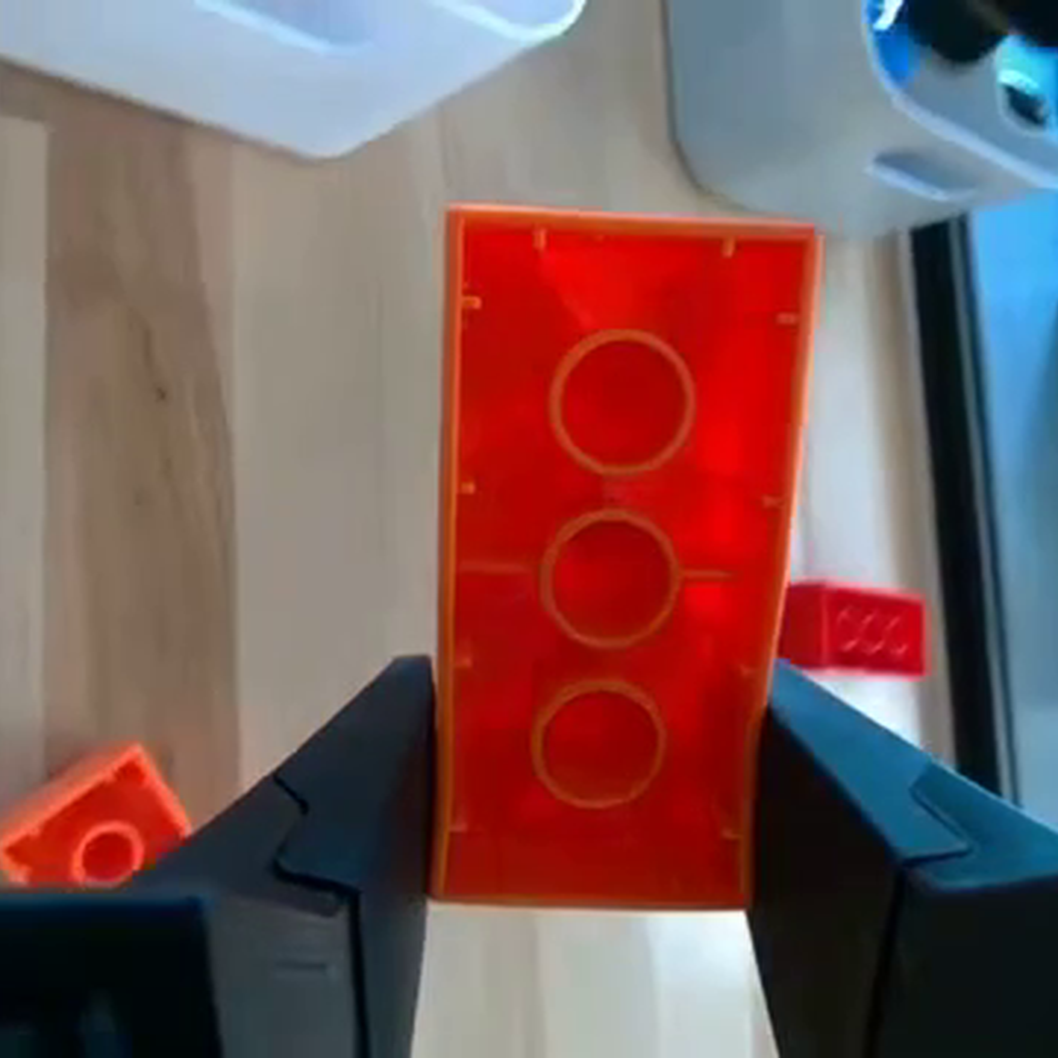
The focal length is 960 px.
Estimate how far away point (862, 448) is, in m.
0.39
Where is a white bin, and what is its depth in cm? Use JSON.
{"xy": [307, 74], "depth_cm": 20.9}
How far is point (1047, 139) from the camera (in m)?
0.36
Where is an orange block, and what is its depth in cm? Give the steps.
Position in the image: (627, 318)
Edge pixels: (596, 904), (634, 218)
Apparent size = sqrt((634 - 596)^2 + (904 - 218)^2) = 687 px
True size: about 6.2 cm
Distance = focal length * true size / apparent size = 960 * 6.2 / 687 = 8.7 cm
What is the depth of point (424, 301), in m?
0.27
